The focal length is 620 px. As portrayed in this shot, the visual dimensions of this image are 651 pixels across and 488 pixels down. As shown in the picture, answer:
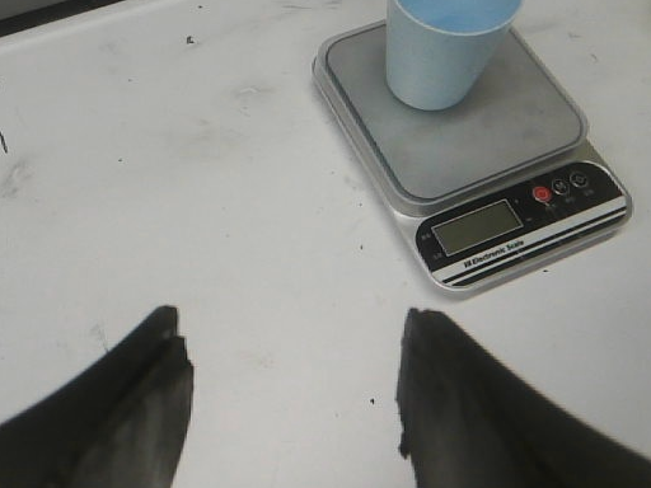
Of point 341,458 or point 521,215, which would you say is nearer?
point 341,458

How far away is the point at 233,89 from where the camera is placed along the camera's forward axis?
45.5cm

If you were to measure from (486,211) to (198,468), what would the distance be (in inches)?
8.90

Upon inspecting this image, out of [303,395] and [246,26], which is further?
[246,26]

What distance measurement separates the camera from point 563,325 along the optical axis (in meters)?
0.389

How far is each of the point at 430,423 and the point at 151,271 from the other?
31.0 centimetres

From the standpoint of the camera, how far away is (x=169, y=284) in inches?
15.24

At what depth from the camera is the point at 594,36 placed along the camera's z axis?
0.495m

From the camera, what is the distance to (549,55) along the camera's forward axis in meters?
0.484

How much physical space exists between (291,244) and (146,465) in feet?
1.012

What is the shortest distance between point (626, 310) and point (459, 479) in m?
0.342

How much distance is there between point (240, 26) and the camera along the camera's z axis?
1.581ft

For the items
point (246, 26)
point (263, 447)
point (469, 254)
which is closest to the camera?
point (263, 447)

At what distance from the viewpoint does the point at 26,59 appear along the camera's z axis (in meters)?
0.457

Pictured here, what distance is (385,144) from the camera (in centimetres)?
39.7

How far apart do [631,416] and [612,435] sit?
0.055ft

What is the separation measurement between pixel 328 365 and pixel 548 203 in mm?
172

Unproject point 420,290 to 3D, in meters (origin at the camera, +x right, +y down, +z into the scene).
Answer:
(0.059, 0.029, 0.394)

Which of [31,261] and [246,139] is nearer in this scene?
[31,261]

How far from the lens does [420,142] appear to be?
398 millimetres

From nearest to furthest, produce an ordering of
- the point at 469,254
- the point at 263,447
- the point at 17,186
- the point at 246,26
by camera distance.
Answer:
the point at 263,447 < the point at 469,254 < the point at 17,186 < the point at 246,26

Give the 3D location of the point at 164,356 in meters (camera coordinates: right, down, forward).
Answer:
(-0.027, 0.019, 0.105)

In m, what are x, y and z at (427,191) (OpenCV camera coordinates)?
(0.063, -0.033, 0.384)
